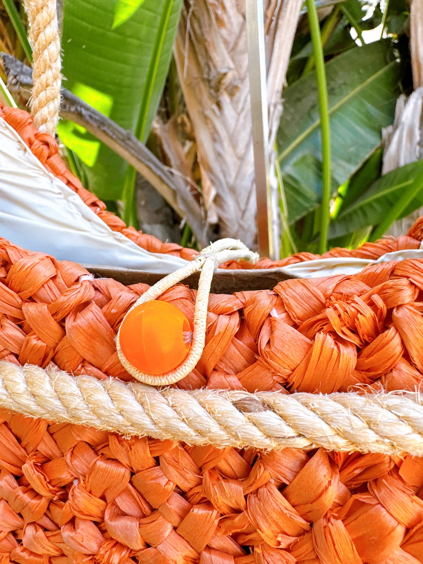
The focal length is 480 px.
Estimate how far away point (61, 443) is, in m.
0.16
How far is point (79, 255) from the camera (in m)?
0.20
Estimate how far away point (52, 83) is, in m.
0.20
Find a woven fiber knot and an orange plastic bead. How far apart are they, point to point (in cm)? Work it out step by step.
Woven fiber knot: pixel (200, 305), depth ≈ 14.6 cm
Orange plastic bead: pixel (154, 337), depth ≈ 13.8 cm
Gap across the image ≈ 1.6 cm
Depth gap = 14.6 − 13.8 = 0.8 cm
Distance = √(gap across the image² + depth gap²) = √(1.6² + 0.8²) = 1.8 cm
